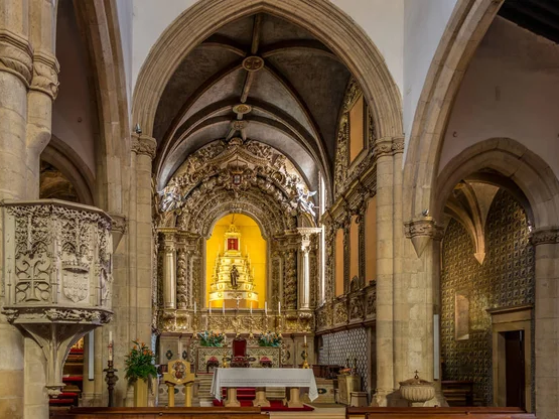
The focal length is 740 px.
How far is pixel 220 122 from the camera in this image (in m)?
23.6

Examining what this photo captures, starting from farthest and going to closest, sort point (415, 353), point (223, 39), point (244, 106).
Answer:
1. point (244, 106)
2. point (223, 39)
3. point (415, 353)

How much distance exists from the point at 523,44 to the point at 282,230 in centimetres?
1268

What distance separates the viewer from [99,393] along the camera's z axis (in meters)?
12.1

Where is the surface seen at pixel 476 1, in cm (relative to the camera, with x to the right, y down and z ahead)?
(288, -303, 1089)

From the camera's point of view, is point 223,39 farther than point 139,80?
Yes

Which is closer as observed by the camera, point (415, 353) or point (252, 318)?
point (415, 353)

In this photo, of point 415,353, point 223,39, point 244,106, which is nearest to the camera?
point 415,353

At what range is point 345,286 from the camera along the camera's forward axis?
1940 centimetres

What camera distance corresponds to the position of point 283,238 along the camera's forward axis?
2524cm

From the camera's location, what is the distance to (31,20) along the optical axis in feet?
20.6

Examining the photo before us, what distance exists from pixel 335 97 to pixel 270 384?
9.49 meters

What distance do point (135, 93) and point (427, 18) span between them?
5.25m

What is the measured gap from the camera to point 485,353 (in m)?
17.9

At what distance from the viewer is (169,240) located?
2410 cm

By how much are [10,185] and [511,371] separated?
45.0 ft

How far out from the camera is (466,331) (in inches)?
774

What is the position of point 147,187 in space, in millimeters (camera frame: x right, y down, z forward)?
(-2282, -374, 12857)

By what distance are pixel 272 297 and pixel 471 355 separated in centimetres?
837

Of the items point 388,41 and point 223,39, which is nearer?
point 388,41

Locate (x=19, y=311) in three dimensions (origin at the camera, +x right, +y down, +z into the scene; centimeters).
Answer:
(-192, 76, 548)

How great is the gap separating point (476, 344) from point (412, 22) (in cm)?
870

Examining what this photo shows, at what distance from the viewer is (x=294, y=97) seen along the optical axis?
20.7m
